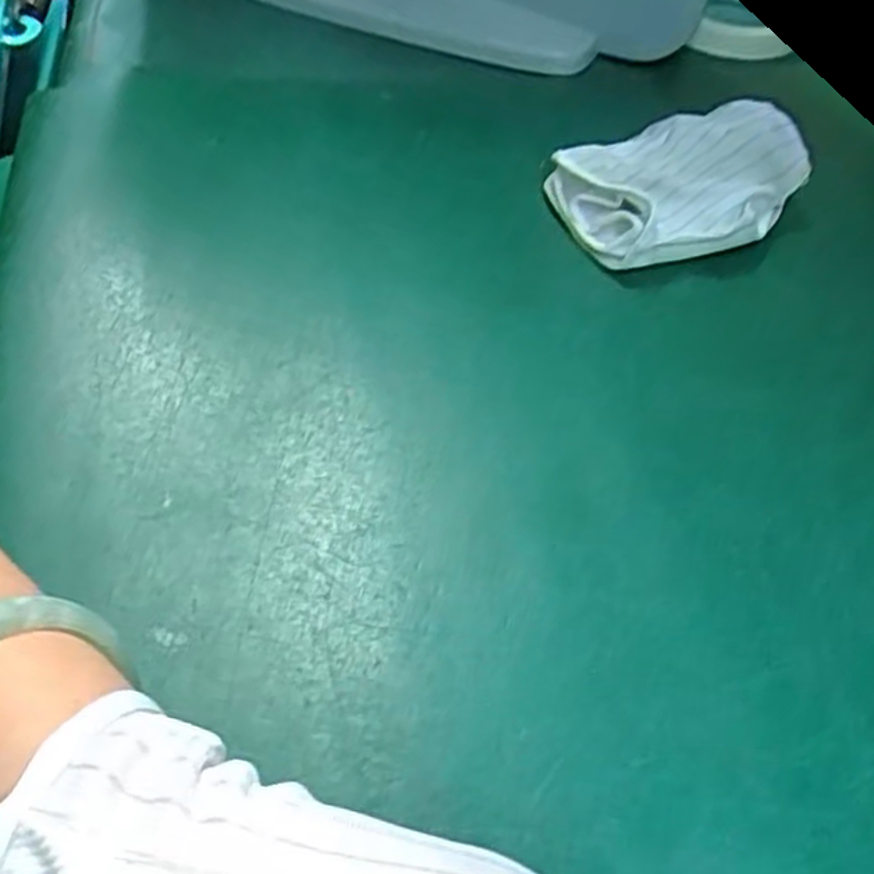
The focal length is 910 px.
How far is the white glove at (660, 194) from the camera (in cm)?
44.4
